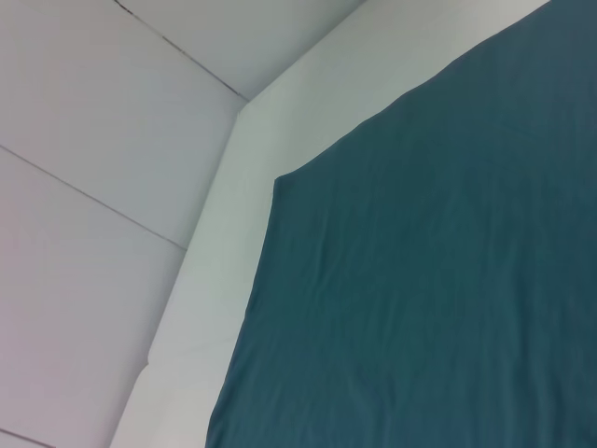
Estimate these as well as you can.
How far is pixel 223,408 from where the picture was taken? Around 62.7 centimetres
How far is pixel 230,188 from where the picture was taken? Around 102.0 centimetres
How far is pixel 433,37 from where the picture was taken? Around 70.6 centimetres
